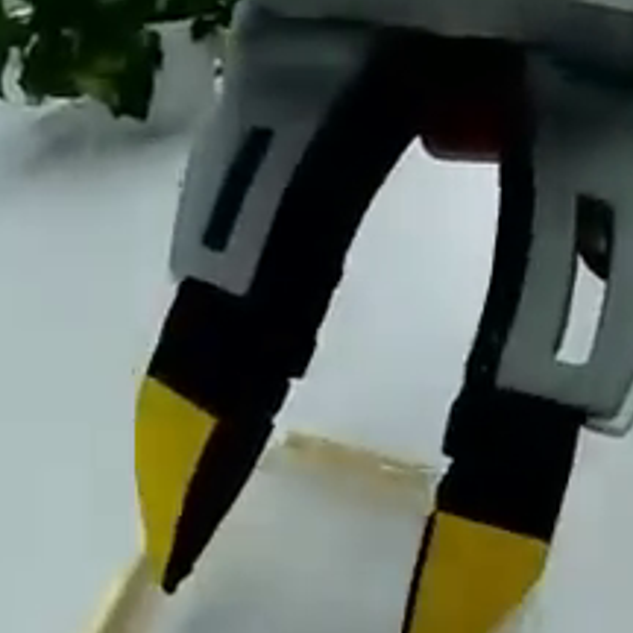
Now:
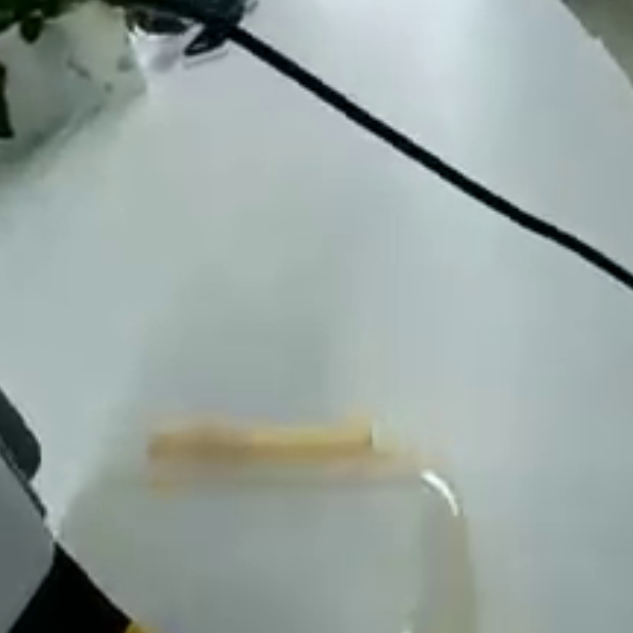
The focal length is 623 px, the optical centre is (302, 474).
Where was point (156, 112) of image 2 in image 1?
hidden
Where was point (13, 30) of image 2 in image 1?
[185, 23]
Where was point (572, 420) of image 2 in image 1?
[601, 538]
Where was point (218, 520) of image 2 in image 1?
[287, 530]
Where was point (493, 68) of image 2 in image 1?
hidden
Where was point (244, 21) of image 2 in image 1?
hidden
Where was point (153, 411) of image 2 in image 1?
hidden
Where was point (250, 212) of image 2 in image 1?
[361, 276]
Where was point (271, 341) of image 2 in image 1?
[363, 394]
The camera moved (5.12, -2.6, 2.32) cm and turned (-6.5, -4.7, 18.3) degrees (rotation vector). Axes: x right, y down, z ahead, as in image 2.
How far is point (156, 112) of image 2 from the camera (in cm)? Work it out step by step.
In image 1: hidden, so can't triangulate
Depth by eye ≈ 47.4 cm
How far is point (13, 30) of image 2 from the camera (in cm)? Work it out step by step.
In image 1: (185, 23)
Lens distortion: too large to triangulate
Depth by eye ≈ 42.3 cm
